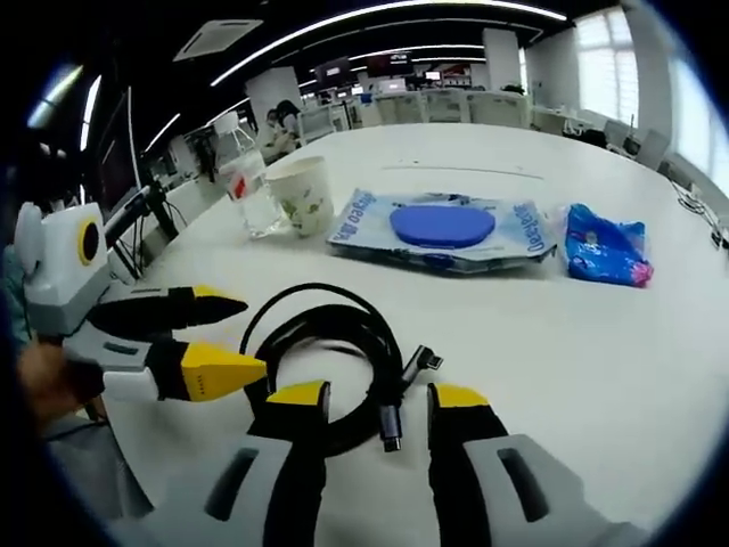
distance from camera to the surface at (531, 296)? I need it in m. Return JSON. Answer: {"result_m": 0.161}
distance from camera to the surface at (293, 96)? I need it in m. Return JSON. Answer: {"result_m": 4.348}
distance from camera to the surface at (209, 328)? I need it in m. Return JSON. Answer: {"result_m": 0.194}
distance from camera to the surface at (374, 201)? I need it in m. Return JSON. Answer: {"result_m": 0.281}
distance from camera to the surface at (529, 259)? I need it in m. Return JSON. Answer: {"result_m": 0.168}
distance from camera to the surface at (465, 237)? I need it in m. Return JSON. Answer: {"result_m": 0.204}
